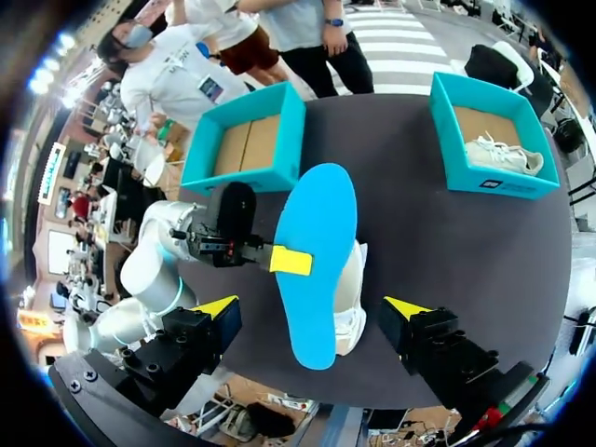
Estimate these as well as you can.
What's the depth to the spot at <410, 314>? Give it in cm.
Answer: about 8.2 cm
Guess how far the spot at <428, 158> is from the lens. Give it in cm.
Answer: about 43.1 cm
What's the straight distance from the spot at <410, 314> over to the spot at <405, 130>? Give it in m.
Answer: about 0.541 m
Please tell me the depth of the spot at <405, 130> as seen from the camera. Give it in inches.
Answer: about 18.1 in
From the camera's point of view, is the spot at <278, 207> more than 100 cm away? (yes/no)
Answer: no
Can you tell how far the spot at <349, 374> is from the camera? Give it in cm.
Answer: about 42.4 cm
